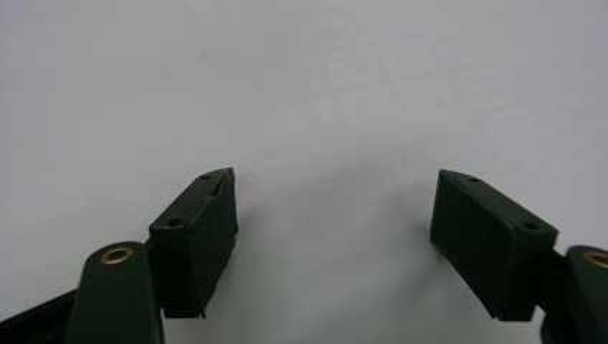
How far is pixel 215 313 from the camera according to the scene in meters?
0.127

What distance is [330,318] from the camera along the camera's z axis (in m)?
0.128

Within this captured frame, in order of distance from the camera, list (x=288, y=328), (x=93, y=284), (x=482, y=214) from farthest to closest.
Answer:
1. (x=288, y=328)
2. (x=482, y=214)
3. (x=93, y=284)

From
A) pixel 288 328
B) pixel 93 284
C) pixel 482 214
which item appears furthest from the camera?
pixel 288 328

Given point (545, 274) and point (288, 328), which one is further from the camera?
point (288, 328)

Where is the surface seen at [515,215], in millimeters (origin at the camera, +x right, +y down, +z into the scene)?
(53, 11, 78)

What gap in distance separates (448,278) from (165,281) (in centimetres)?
11.4

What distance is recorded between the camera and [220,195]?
90mm

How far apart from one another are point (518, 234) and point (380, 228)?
79mm

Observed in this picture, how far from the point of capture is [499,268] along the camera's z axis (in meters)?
0.078

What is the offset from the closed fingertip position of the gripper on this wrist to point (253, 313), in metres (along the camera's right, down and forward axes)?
(-0.031, 0.051, 0.015)

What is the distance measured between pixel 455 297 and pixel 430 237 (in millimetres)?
27

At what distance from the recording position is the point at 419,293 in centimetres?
13.5

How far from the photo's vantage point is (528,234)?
0.071 m

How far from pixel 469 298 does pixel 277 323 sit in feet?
0.271

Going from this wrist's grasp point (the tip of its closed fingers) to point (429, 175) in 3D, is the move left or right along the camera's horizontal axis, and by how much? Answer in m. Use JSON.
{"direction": "right", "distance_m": 0.059}

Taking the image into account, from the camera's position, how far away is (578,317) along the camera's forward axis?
60 mm

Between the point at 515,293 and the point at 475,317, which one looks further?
the point at 475,317

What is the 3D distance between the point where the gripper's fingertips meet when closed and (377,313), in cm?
5.8

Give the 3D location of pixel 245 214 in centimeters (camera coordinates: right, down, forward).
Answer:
(-2.8, 2.0, 15.0)

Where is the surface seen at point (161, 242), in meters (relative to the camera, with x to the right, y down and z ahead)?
(-0.033, 0.016, 0.071)

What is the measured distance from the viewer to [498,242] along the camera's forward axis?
0.257ft

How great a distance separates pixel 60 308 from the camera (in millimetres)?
64

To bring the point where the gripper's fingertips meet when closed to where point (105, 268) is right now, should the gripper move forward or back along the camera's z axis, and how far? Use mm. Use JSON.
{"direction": "back", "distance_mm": 50}

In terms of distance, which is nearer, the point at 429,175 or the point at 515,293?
the point at 515,293
